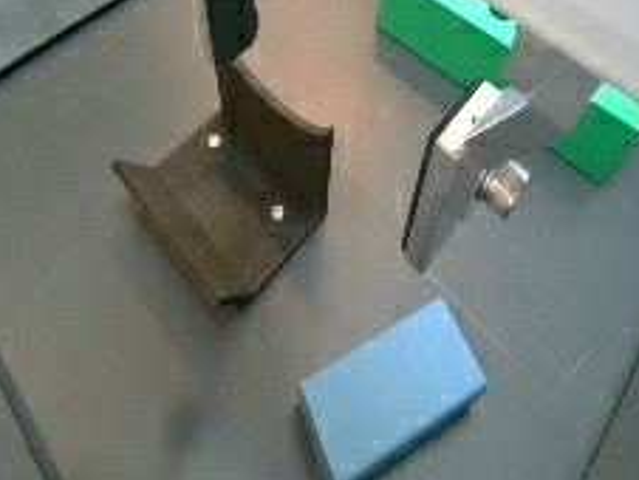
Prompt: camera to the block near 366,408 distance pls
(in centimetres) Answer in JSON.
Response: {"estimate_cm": 25}

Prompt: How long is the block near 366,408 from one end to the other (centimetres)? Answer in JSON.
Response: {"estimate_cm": 10}

